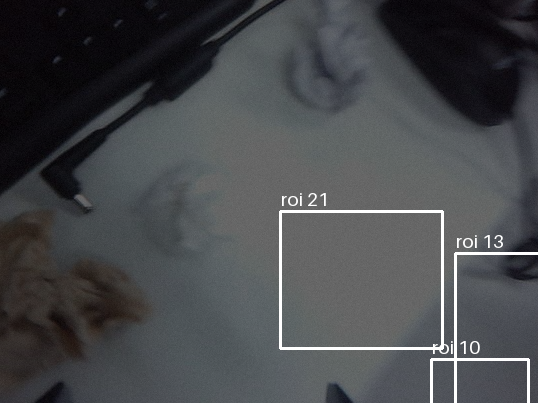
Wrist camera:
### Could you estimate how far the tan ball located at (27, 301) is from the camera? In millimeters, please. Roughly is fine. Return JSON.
{"value_mm": 160}

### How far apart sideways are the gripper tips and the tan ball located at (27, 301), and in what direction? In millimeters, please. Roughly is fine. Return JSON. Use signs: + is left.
{"left_mm": 66}

